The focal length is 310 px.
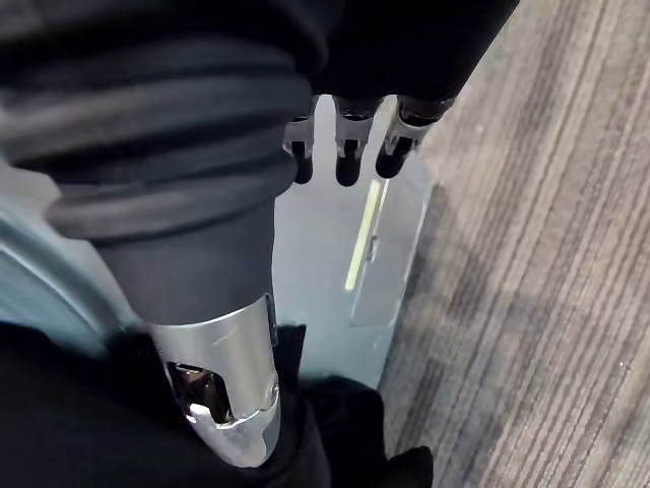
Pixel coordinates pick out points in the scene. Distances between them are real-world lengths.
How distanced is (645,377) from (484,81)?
1.035ft

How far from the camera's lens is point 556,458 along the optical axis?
25.9 cm

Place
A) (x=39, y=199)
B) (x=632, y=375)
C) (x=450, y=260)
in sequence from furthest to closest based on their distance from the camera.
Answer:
(x=450, y=260) → (x=632, y=375) → (x=39, y=199)

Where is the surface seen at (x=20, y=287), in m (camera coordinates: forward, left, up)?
(0.105, 0.104, -0.011)

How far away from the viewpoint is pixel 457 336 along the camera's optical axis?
1.050 feet

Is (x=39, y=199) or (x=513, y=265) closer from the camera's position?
(x=39, y=199)

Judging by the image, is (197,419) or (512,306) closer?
(197,419)

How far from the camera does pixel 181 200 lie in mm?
45

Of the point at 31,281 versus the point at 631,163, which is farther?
the point at 631,163

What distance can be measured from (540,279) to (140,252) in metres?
0.333

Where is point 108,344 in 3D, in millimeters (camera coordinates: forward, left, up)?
(128, 88, -37)

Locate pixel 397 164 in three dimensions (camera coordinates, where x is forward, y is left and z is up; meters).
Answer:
(0.151, -0.039, 0.045)

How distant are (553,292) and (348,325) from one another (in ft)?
0.617

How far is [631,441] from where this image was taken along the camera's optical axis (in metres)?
0.232

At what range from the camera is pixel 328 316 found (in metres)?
0.247

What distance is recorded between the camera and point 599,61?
0.277 m

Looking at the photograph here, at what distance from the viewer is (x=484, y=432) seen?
29.4 centimetres

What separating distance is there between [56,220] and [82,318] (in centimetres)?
9.5

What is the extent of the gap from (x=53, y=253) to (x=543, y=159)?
1.237 ft

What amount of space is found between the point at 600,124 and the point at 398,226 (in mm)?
198

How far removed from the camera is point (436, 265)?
34.4 centimetres

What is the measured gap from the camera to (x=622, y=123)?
262 millimetres

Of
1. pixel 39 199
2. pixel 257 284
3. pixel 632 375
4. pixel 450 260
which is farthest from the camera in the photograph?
pixel 450 260
